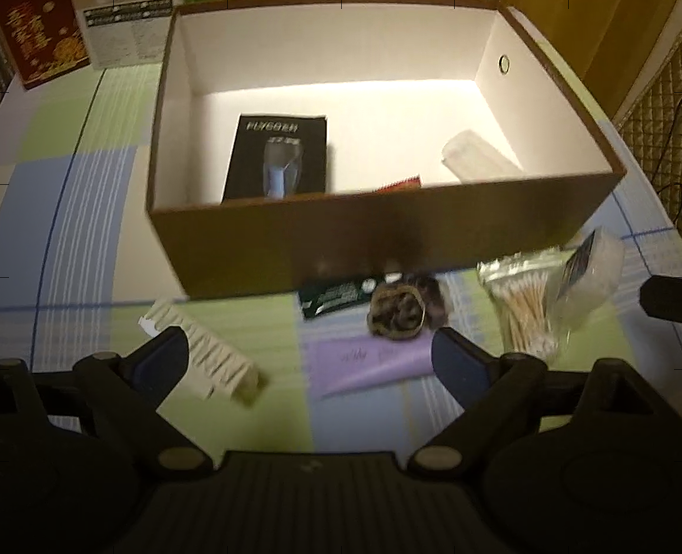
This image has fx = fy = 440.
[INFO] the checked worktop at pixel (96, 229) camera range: 35 cm
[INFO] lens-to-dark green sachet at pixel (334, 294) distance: 35 cm
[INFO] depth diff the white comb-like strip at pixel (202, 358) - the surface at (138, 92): -16 cm
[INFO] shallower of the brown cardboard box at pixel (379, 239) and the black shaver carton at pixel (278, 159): The brown cardboard box
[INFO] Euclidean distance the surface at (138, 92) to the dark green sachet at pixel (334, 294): 34 cm
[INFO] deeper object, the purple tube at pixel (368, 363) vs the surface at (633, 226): The surface at (633, 226)
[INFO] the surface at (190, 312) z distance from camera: 33 cm
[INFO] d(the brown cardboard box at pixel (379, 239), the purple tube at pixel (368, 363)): 9 cm
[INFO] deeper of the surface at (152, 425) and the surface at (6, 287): The surface at (6, 287)
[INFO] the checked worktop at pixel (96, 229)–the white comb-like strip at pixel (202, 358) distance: 18 cm
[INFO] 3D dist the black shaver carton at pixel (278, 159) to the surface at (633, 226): 40 cm
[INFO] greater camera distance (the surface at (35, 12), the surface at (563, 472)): The surface at (35, 12)
